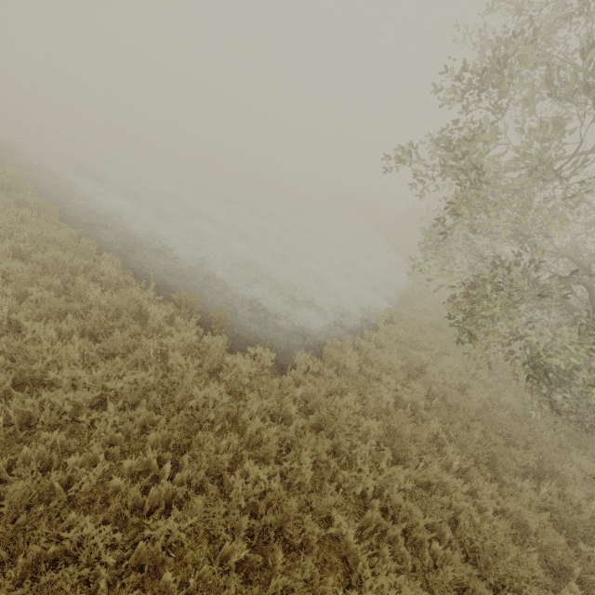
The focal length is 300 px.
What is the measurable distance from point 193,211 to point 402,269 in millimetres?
13386

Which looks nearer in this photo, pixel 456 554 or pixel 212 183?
pixel 456 554

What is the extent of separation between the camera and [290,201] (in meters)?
30.0

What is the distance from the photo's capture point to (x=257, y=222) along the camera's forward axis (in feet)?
58.6

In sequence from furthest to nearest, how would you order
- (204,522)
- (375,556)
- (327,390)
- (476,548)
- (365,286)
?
(365,286) > (327,390) > (476,548) > (375,556) > (204,522)

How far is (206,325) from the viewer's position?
7.00 metres

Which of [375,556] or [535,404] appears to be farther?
[535,404]

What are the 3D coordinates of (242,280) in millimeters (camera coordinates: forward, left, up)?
(9938, 1848, 575)

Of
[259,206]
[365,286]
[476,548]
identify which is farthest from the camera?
[259,206]

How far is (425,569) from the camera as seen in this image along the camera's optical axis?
4.11 meters

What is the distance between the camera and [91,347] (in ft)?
16.2

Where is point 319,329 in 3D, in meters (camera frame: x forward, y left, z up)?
(8.88, -0.65, -0.96)

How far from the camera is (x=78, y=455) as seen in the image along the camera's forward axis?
11.6 ft

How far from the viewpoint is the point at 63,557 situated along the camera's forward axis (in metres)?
2.93

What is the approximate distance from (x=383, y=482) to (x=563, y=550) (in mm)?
3017

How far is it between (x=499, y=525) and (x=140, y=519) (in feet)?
17.1

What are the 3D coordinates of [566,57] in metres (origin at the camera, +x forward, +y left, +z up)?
(6.77, -6.12, 5.47)

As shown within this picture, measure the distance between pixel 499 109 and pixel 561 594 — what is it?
8.57 m

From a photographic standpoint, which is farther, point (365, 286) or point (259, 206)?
point (259, 206)

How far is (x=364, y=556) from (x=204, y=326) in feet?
16.7

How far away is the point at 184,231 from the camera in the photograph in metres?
11.9
